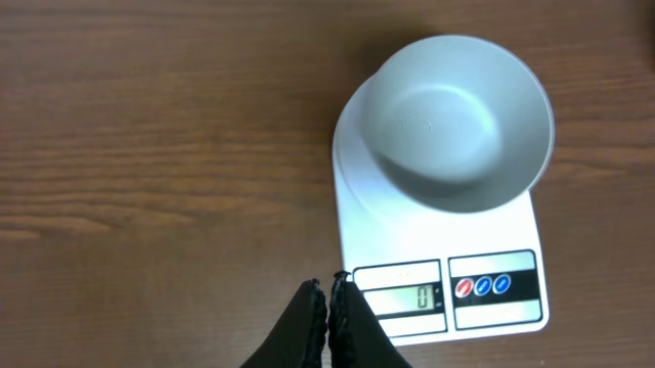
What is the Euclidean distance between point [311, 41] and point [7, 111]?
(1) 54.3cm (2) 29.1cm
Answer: (2) 29.1cm
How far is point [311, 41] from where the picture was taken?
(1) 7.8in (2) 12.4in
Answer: (2) 12.4in
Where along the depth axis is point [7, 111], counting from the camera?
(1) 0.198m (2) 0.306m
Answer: (2) 0.306m
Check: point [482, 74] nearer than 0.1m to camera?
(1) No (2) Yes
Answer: (1) No
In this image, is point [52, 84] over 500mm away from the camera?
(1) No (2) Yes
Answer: (1) No
